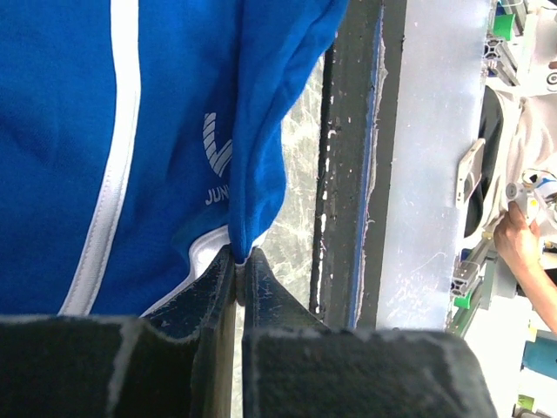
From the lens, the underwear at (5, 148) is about 10 cm away.
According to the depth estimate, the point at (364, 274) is 34 cm from the camera.
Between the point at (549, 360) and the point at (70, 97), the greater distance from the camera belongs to the point at (549, 360).
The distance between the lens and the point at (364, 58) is 28 cm.
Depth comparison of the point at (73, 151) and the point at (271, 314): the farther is the point at (73, 151).
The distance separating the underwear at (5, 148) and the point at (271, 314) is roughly 9 cm.
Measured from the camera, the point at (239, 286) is 10 cm away.
